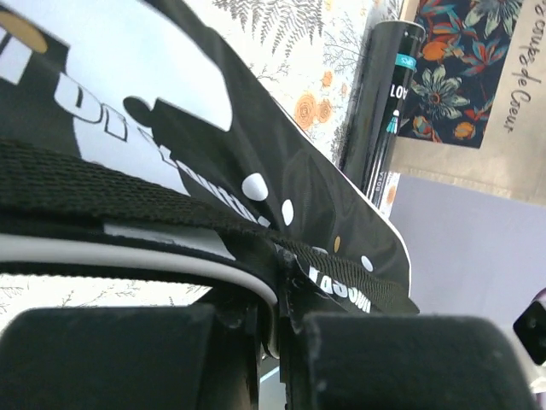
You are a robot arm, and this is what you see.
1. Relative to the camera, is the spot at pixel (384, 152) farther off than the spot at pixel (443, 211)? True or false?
False
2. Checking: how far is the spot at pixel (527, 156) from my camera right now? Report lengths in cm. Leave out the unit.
43.7
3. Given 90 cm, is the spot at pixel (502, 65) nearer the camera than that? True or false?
True
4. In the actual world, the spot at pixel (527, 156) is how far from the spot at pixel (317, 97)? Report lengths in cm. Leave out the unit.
29.2
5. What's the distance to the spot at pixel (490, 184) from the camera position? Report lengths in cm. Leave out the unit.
46.5
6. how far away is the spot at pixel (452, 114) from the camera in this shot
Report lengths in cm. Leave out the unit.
48.6
